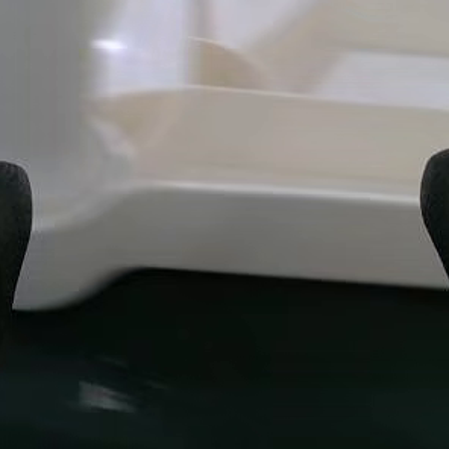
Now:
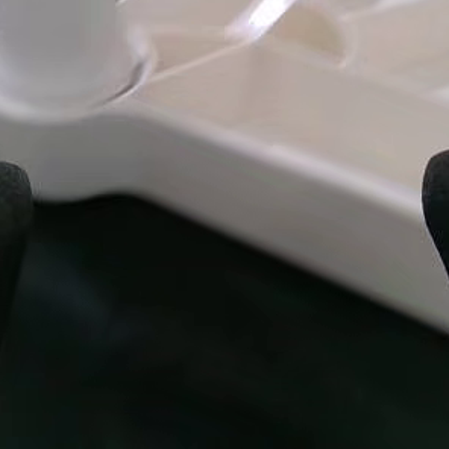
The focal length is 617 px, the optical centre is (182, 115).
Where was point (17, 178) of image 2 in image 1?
on the gripper
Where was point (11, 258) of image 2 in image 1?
on the gripper
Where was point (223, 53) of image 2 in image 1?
moved
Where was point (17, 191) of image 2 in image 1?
on the gripper
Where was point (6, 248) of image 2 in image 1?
on the gripper
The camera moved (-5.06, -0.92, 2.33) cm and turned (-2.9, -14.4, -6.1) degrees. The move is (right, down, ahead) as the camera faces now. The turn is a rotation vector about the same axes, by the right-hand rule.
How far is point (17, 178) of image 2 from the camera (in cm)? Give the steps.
Same point in image 1: it moves with the camera, so can't triangulate
Depth: about 9.8 cm
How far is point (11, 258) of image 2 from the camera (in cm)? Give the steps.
Same point in image 1: it moves with the camera, so can't triangulate
Depth: about 9.0 cm
